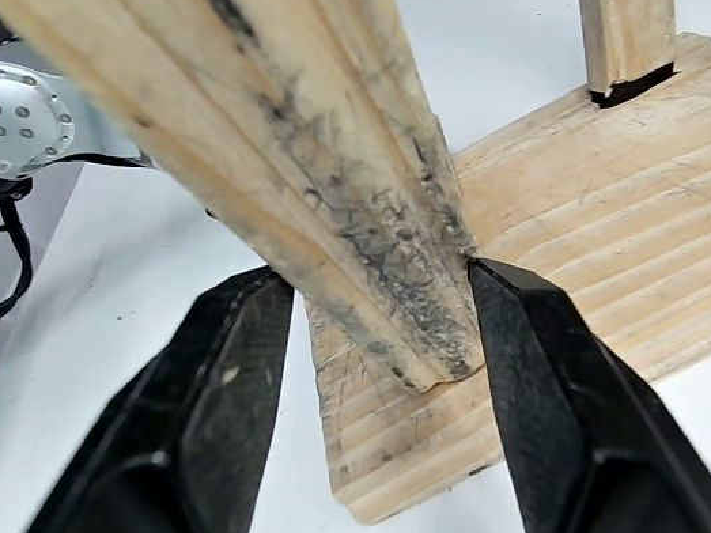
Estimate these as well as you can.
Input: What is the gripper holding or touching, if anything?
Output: A scuffed wooden post
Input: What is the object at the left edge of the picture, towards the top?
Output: It is a white, rounded piece of equipment with small dots on it and a black cable nearby.
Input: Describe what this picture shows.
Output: Two black gripper jaws are on either side of a scuffed wooden post that rests on a flat wooden board, with a second wooden post at the upper right and a white surface underneath.
Input: Need to know the nearer one: the point at (536, 320) or the point at (669, 82).
Output: point at (536, 320)
